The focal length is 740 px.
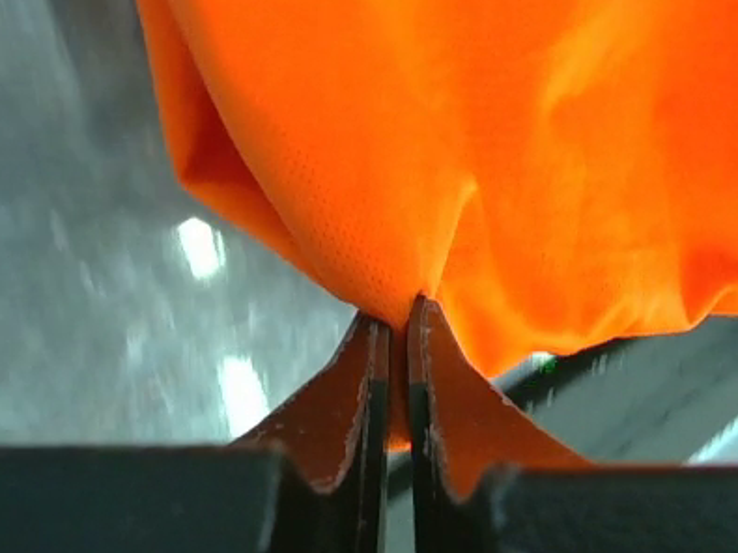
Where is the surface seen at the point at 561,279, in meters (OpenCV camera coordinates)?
(0.053, 0.001, 0.199)

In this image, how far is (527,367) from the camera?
11.56 inches

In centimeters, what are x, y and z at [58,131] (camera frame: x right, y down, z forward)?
(-6.5, -3.0, 15.5)

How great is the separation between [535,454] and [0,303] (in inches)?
5.18

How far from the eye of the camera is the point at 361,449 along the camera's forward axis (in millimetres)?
78

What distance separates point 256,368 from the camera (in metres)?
0.211

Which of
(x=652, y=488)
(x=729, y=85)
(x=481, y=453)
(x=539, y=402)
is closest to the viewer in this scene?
(x=652, y=488)

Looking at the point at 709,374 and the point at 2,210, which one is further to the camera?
the point at 709,374

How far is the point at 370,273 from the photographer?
13.6 cm

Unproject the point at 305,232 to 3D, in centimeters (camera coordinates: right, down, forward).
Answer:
(-1.2, -0.8, 13.5)

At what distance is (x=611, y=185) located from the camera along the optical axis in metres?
0.207

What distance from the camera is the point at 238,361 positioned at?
0.678 feet

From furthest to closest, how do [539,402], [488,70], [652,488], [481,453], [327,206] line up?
[539,402] → [488,70] → [327,206] → [481,453] → [652,488]

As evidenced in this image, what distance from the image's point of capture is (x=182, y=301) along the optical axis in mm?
189

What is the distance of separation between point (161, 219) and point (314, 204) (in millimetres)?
58

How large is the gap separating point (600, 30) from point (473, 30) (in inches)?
1.59

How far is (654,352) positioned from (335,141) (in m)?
0.258

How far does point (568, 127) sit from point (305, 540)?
176 mm

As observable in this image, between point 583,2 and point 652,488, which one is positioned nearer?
point 652,488

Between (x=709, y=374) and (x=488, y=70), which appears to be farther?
(x=709, y=374)

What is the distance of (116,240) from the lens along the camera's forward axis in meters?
0.172

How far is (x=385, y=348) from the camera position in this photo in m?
0.113

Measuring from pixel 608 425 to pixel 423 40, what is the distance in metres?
0.232
